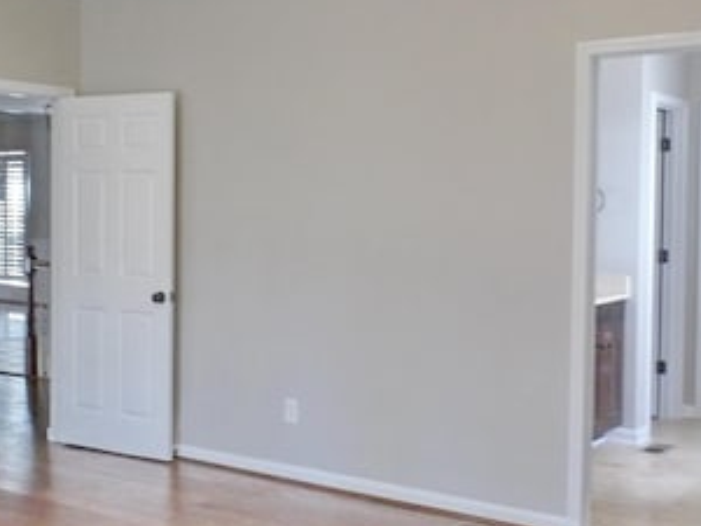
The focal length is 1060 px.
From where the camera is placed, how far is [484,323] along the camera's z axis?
475 centimetres

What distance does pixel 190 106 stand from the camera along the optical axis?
221 inches

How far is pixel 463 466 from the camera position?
4843 millimetres

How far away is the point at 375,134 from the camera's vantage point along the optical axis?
5011 mm

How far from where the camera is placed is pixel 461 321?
4.81m

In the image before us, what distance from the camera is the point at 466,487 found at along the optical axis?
4.84 m

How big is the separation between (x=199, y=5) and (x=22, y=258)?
27.2 ft

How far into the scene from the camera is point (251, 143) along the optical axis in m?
5.42

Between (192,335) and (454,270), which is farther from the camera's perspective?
(192,335)

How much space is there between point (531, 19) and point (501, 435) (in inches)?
71.2

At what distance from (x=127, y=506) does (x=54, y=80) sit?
2.46 m

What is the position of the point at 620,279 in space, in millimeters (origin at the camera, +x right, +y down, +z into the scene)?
(1601, 96, 6458)

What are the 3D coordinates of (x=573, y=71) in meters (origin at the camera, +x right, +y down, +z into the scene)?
(0.92, -0.80, 4.48)

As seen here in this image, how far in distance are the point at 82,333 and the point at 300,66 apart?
199 cm

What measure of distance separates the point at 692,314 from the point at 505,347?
10.0 feet

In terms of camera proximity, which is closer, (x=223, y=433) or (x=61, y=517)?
(x=61, y=517)

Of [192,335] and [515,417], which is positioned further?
[192,335]

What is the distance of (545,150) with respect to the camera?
4.55m

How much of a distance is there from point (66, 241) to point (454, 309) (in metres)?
2.38

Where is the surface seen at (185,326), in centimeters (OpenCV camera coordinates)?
(-90, 34, 572)

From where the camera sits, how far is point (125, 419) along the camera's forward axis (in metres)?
5.78
